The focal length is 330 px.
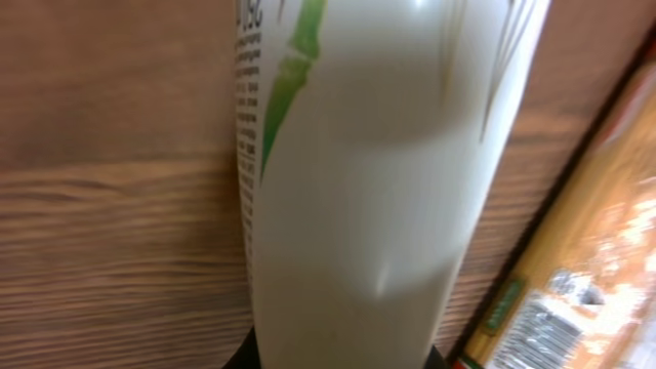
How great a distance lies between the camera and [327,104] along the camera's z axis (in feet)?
0.543

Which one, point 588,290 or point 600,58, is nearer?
point 588,290

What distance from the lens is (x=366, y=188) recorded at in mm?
166

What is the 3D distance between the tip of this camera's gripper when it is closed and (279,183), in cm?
8.0

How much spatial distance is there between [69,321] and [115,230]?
49 mm

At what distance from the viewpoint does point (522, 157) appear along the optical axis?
17.3 centimetres

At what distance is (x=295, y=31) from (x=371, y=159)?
74mm

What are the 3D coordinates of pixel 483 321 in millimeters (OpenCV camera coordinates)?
(79, 70, 170)

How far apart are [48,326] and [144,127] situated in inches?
4.18

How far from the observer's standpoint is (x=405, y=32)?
0.170 meters

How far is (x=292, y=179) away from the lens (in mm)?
164

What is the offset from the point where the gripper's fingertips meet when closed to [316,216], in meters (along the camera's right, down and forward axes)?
(-0.006, -0.018, 0.069)

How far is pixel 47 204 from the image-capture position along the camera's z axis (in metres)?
0.157

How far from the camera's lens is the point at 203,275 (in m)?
0.163

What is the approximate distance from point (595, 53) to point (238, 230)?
0.207 meters

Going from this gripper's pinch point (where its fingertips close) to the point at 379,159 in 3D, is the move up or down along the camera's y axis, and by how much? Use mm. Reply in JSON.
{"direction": "up", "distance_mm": 47}

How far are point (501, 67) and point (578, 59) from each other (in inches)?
1.51

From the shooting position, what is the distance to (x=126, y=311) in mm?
161

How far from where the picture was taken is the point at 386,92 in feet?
0.554

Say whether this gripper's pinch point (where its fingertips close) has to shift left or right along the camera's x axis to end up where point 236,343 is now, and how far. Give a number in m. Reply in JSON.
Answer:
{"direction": "left", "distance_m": 0.046}

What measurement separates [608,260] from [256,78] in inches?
7.21

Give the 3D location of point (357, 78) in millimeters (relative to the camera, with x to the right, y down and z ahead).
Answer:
(14, -54, 167)

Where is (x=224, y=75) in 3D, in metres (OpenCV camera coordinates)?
(-0.051, -0.054, 0.161)
